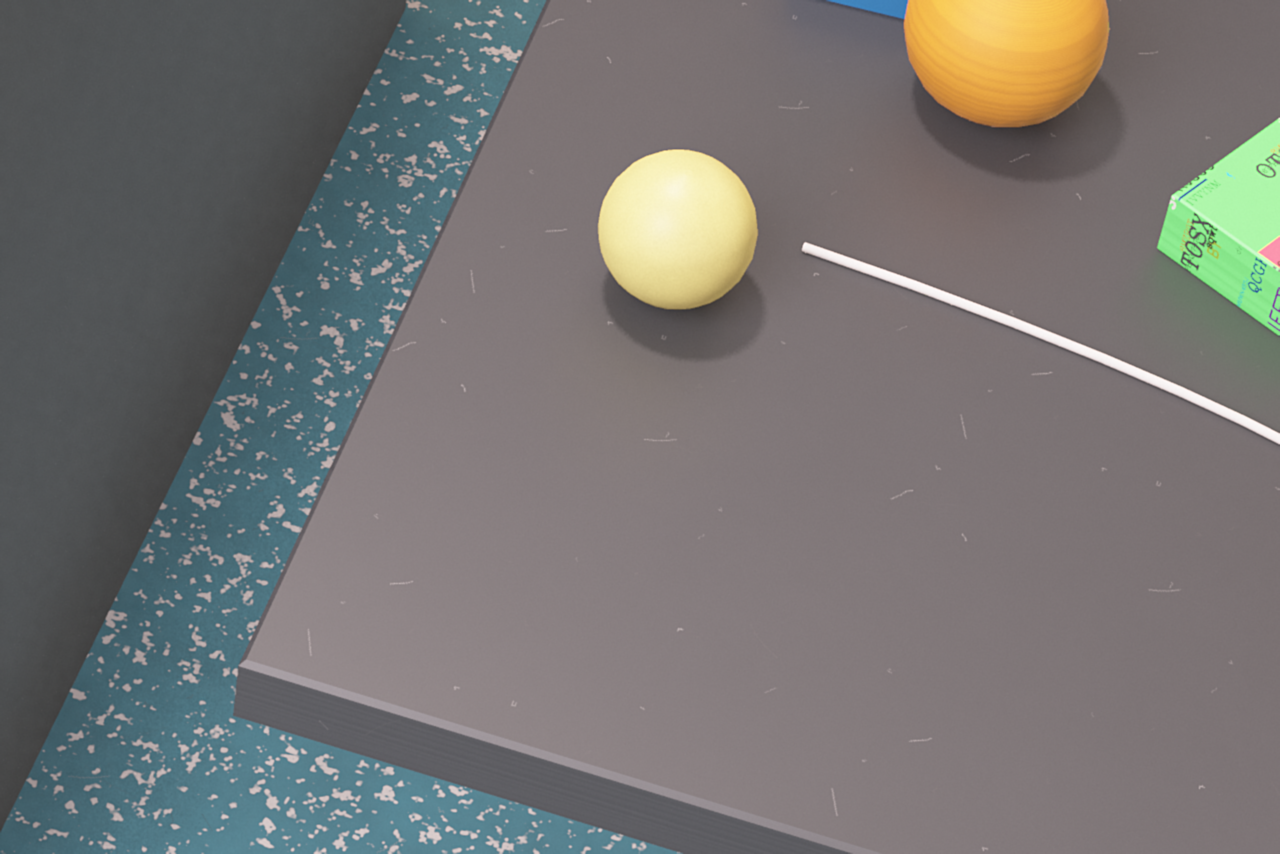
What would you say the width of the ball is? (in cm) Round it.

6

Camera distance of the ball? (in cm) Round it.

182

